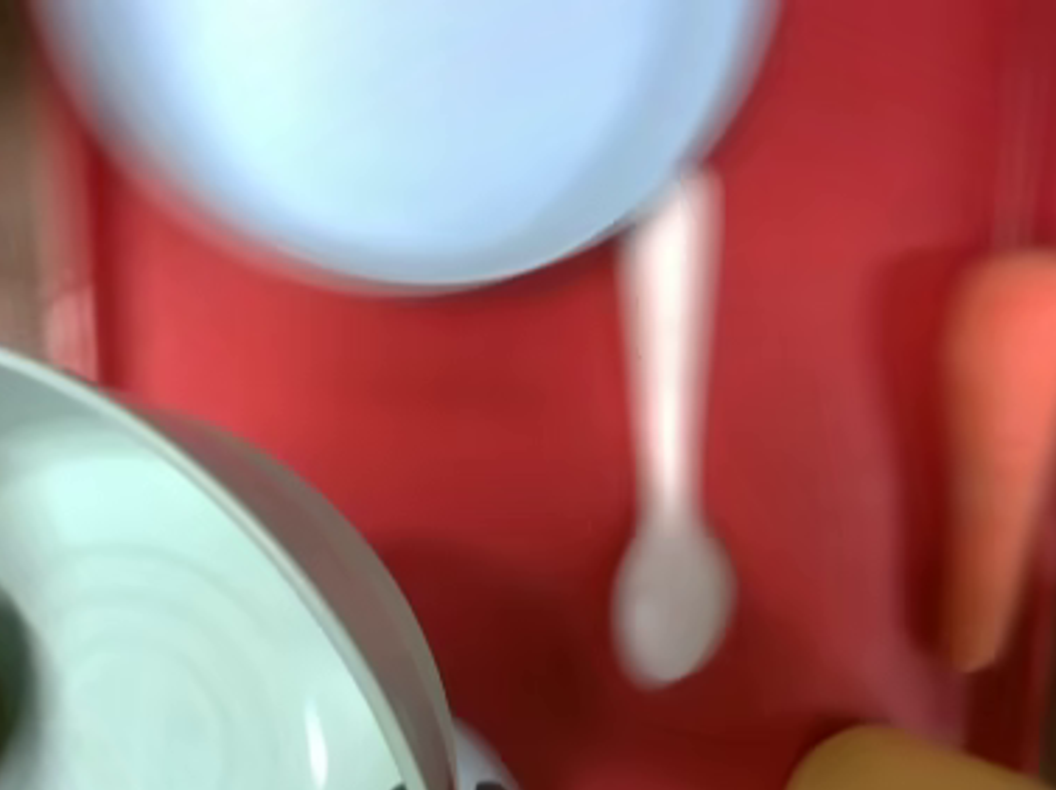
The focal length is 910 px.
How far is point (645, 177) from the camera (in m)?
0.257
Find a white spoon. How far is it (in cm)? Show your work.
Position in the image: (676, 584)
Opposite edges: (673, 186), (673, 682)
Size in pixels = 682 - 186 = 496 px
Real size ~ 15.1 cm
Distance from the camera = focal length * real size / size in pixels = 910 * 15.1 / 496 = 27.7 cm
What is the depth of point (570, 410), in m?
0.276
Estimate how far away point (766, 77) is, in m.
0.267
